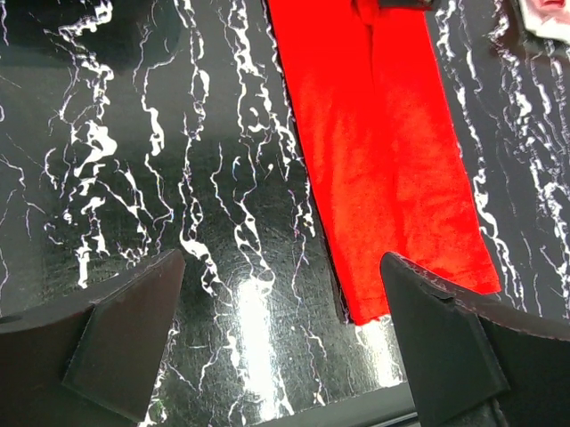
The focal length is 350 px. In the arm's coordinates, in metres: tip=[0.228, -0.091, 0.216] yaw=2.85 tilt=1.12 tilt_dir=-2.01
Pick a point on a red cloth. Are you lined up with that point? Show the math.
Red cloth: pixel (378, 141)
Spot straight below the gripper: (219, 282)
Offset right in the picture: about 0.186 m
Offset up in the picture: about 0.177 m
Picture right, in the arm's axes = (cos(yaw), sin(yaw)) = (cos(2.85), sin(2.85)) = (-0.958, 0.287)
Picture up, in the arm's axes = (-sin(yaw), cos(yaw)) = (-0.287, -0.958)
Move = offset right * picture right + offset up * picture up = 0.186 * (-0.958, 0.287) + 0.177 * (-0.287, -0.958) = (-0.229, -0.116) m
New position = tip + move = (0.228, -0.091) + (-0.229, -0.116) = (-0.001, -0.207) m
Distance to move = sqrt((-0.229)^2 + (-0.116)^2) = 0.257 m
Lined up (within 0.02 m)? 0.257 >= 0.02, so no
